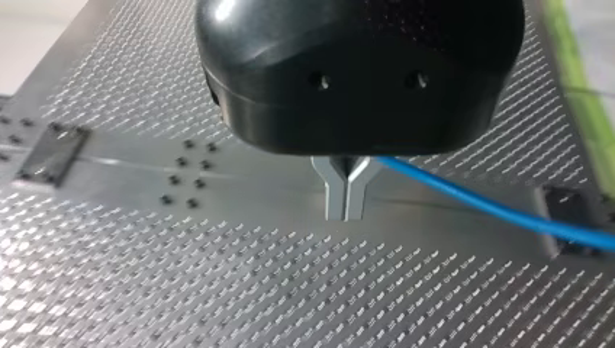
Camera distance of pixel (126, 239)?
approx. 47.9 centimetres
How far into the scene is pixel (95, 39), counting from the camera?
approx. 68.7 centimetres
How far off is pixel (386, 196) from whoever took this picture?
approx. 53.5 centimetres
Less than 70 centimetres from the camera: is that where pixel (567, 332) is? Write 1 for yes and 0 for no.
1
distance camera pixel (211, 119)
approx. 59.7 centimetres
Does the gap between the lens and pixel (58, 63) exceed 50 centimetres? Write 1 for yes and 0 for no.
1
